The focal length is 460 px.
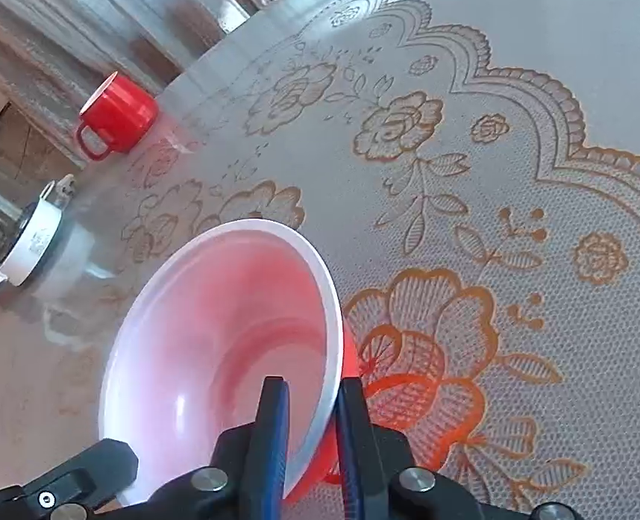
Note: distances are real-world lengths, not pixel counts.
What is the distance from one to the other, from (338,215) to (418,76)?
0.111 meters

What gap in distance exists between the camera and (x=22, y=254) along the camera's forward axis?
530 millimetres

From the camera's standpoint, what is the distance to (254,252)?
0.170 meters

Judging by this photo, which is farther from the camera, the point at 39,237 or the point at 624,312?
the point at 39,237

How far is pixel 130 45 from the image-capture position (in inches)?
58.79

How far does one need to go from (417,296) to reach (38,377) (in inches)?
14.77

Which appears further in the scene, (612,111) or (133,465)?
(612,111)

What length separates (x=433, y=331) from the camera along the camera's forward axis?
169 mm

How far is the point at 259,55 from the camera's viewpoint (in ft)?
1.542

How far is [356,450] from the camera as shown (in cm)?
8.8

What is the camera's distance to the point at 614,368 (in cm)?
12.1

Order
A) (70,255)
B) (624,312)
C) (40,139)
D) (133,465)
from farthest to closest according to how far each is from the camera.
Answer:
(40,139), (70,255), (133,465), (624,312)

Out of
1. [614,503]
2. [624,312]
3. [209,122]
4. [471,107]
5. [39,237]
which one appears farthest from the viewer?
[39,237]

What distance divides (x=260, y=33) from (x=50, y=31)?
140.3 cm

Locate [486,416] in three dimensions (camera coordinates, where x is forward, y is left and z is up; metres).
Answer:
(0.139, -0.055, -0.052)

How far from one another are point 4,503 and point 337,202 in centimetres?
20.7

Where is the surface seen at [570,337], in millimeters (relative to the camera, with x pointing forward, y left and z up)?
(135, -84, -25)

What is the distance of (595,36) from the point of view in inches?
7.77

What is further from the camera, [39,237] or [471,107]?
[39,237]

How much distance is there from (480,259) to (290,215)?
0.410ft

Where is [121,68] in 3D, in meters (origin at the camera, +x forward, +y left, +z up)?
(1.529, 0.752, 0.736)

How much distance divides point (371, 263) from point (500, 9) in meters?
0.205

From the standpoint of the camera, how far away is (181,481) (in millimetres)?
78
